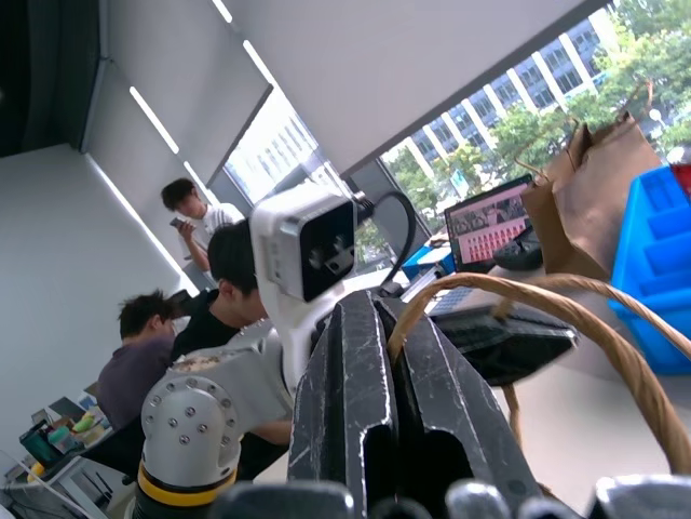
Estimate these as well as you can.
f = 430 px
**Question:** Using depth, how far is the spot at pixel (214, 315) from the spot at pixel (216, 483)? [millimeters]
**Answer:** Close to 738mm.

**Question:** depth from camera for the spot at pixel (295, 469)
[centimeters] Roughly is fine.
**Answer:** The camera is 6cm from the spot at pixel (295, 469).

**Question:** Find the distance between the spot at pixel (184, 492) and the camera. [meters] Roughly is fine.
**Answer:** Approximately 0.24m.

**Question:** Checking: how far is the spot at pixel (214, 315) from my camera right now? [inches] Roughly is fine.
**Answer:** Estimated at 38in.

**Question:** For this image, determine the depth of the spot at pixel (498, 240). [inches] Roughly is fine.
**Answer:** It's about 37in away.

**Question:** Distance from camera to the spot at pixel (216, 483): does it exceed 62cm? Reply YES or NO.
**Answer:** NO

